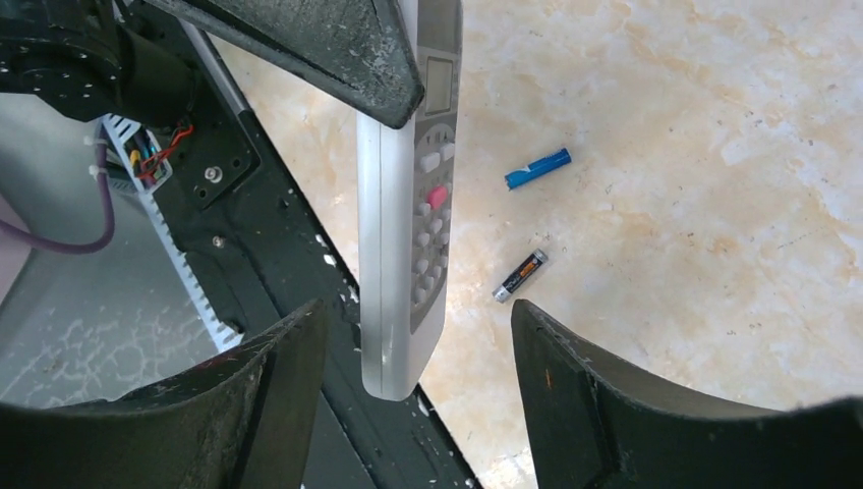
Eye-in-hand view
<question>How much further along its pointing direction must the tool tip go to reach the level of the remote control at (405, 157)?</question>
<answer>0.012 metres</answer>
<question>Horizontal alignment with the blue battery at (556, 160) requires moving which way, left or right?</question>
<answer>right</answer>
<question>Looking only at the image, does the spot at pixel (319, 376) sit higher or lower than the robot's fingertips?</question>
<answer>lower</answer>
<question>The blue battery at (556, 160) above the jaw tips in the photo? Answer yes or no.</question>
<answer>yes</answer>
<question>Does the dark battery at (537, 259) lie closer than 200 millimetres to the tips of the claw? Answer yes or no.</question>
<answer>yes</answer>
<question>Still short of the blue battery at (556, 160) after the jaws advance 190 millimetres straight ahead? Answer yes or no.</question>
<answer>no</answer>
